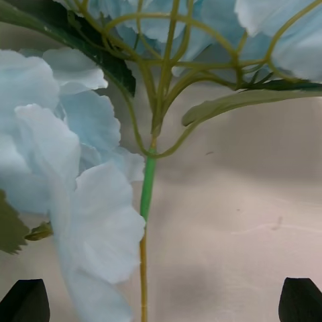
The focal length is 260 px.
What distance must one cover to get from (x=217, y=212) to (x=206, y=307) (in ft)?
0.163

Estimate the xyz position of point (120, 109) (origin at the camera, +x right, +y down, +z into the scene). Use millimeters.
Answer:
(-21, -26, 133)

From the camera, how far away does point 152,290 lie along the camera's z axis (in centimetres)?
13.6

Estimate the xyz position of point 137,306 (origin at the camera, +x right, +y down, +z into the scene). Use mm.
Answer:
(-12, 75, 136)

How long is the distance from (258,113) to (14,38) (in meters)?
0.130

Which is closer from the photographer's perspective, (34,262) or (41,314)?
(41,314)

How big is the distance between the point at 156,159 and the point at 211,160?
0.092 ft

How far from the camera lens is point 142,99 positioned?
0.133m

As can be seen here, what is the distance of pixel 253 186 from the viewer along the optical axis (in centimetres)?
13.6

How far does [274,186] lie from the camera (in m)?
0.136

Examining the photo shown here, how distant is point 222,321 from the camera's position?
0.137m

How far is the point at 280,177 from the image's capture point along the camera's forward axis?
0.446 ft

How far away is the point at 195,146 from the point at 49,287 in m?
0.104

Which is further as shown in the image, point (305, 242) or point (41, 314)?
point (305, 242)

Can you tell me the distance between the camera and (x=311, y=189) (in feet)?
0.448

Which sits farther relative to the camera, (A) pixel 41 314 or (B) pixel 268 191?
(B) pixel 268 191

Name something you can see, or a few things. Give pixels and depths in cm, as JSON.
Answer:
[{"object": "stem", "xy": [146, 210], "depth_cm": 13.2}]

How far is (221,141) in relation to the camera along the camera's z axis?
5.32 inches
